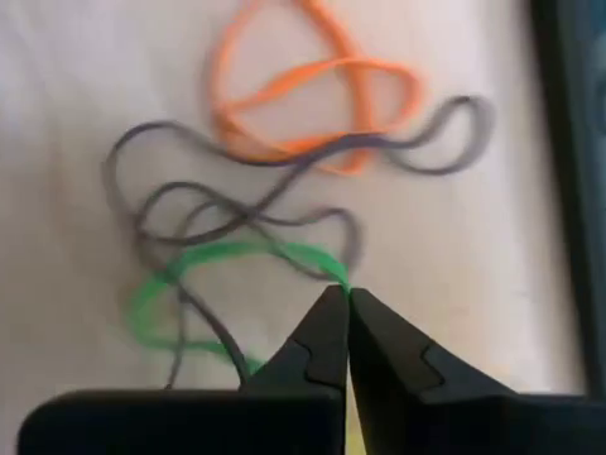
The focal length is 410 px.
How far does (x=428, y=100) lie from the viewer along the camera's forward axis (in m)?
0.16

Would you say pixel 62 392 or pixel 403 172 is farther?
pixel 403 172

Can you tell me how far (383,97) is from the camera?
15.3cm

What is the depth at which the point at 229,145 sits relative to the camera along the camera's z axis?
133mm

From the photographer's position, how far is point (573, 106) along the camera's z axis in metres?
0.18

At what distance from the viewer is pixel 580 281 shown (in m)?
0.22

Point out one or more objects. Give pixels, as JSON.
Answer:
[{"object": "green rubber band", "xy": [217, 252]}]

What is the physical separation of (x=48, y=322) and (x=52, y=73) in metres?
0.07

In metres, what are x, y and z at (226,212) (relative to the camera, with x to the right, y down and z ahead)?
(-0.025, -0.005, 0.135)

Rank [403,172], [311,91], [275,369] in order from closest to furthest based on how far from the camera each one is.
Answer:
1. [275,369]
2. [311,91]
3. [403,172]

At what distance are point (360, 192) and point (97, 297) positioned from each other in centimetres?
9.6

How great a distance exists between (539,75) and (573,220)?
0.245 ft

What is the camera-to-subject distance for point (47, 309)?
0.12 metres

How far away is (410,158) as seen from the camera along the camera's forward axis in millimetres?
164

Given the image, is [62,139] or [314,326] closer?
[314,326]

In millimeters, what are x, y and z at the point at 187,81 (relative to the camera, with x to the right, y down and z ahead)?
(-35, -44, 125)

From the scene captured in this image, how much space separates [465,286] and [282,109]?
0.382 ft

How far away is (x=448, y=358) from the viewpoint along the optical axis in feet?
0.22
